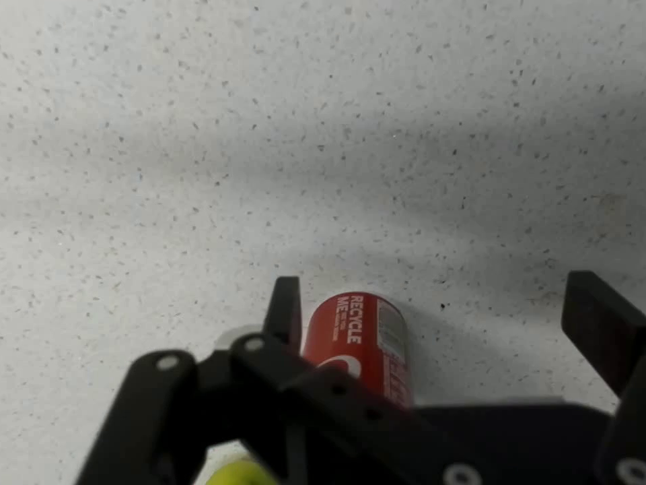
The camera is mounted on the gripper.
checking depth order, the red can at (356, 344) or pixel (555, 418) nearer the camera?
pixel (555, 418)

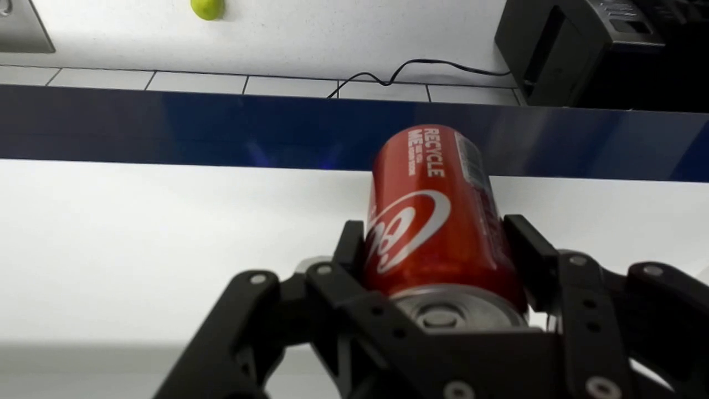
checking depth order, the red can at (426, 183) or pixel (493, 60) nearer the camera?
red can at (426, 183)

